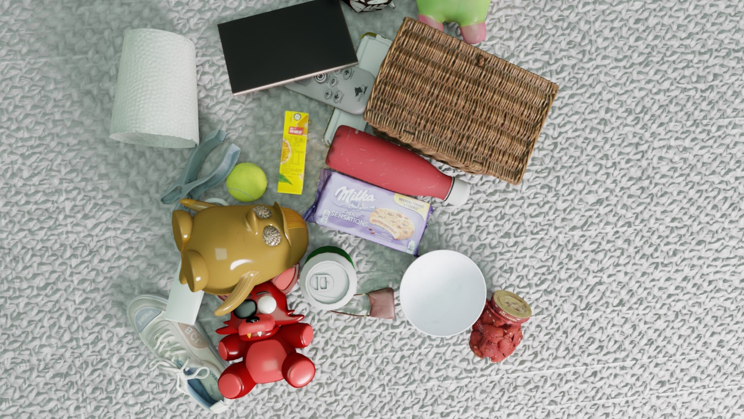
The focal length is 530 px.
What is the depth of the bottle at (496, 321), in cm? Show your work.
Edge pixels: (516, 294), (480, 358)
Actual size: about 12.4 cm
Size in the image = sqrt((516 - 480)^2 + (358 - 294)^2) = 73 px
Distance = focal length * actual size / size in the image = 530 * 12.4 / 73 = 90.0 cm
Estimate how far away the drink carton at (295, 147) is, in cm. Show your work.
Edge pixels: (297, 111), (289, 193)
Actual size: about 13.8 cm
Size in the image = sqrt((297 - 289)^2 + (193 - 111)^2) = 82 px
Distance = focal length * actual size / size in the image = 530 * 13.8 / 82 = 89.2 cm
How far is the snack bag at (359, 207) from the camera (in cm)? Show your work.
Edge pixels: (316, 194), (424, 231)
Actual size: about 19.3 cm
Size in the image = sqrt((424 - 316)^2 + (231 - 194)^2) = 114 px
Distance = focal length * actual size / size in the image = 530 * 19.3 / 114 = 89.7 cm
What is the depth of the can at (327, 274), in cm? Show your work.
Edge pixels: (327, 246), (327, 310)
Actual size: about 10.4 cm
Size in the image = 310 - 246 = 64 px
Distance = focal length * actual size / size in the image = 530 * 10.4 / 64 = 86.1 cm
